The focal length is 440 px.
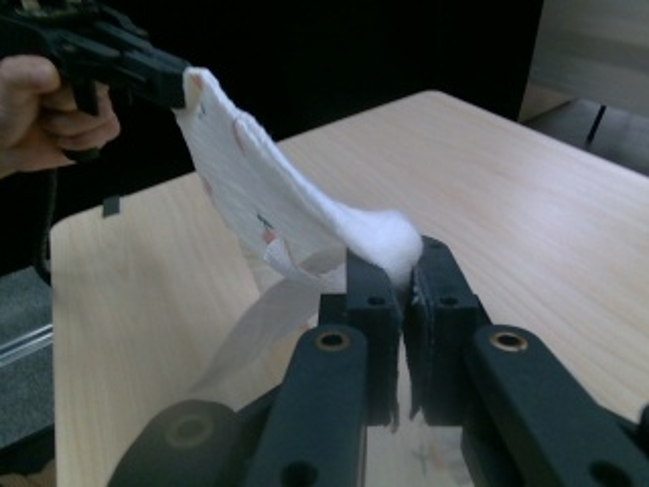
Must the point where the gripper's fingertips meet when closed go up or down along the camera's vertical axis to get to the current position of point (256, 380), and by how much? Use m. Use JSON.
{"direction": "down", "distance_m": 0.096}

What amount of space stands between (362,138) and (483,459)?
594mm

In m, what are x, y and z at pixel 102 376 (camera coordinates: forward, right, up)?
(0.367, -0.179, -0.108)

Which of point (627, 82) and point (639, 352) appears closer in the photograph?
point (639, 352)

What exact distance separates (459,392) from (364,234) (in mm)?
40

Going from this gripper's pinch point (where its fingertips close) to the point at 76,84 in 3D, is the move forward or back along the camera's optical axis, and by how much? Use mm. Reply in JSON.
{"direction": "forward", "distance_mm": 172}

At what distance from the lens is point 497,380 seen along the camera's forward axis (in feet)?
0.196

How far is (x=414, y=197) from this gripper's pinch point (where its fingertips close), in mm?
397

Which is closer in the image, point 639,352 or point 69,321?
point 639,352

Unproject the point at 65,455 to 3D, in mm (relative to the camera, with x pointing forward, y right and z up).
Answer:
(317, -180, -148)

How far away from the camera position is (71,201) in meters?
1.234

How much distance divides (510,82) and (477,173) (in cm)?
109.2

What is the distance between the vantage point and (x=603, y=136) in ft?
5.922

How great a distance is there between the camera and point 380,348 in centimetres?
7.9

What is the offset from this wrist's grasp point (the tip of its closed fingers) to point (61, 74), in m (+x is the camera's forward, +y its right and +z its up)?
(0.163, -0.174, 0.111)

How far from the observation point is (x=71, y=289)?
462 mm

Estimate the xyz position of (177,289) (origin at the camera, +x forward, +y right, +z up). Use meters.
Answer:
(0.436, -0.142, -0.044)

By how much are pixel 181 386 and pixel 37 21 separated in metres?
0.262

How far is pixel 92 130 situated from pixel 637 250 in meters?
0.464

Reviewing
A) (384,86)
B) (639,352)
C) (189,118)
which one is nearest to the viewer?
(189,118)

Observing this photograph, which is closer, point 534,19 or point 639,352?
point 639,352

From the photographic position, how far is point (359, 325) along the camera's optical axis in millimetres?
78

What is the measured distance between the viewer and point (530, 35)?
135.1 centimetres

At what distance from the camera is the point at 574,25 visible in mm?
1436

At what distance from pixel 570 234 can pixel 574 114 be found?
6.411 ft

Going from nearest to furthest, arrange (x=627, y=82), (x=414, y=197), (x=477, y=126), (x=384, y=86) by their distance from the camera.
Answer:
(x=414, y=197)
(x=477, y=126)
(x=384, y=86)
(x=627, y=82)

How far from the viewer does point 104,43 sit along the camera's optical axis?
0.968ft
